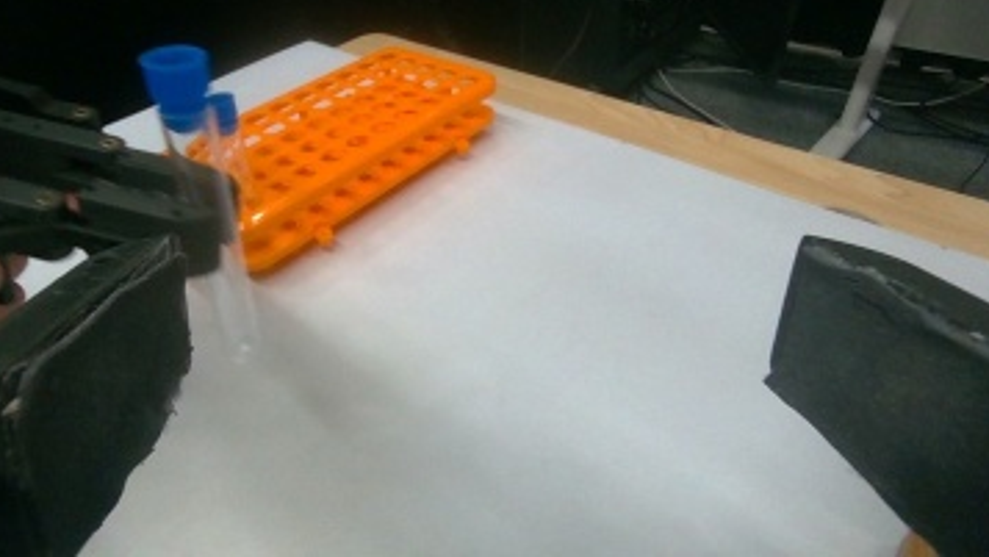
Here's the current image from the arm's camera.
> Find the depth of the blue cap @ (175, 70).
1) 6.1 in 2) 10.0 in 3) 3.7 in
1)
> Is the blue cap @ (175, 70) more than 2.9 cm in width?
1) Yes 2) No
2)
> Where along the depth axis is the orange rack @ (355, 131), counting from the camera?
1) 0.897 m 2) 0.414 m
2)
